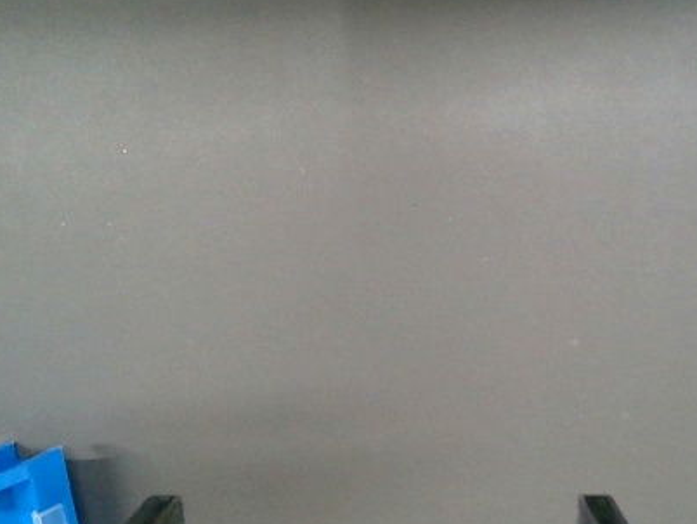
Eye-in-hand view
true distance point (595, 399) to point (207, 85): 46.7cm
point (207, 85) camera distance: 63.6cm
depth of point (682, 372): 60.2cm
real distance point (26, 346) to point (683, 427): 63.9cm
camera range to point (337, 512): 65.5cm
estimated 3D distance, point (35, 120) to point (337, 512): 47.1cm
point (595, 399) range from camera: 61.4cm
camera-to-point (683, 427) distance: 60.6cm
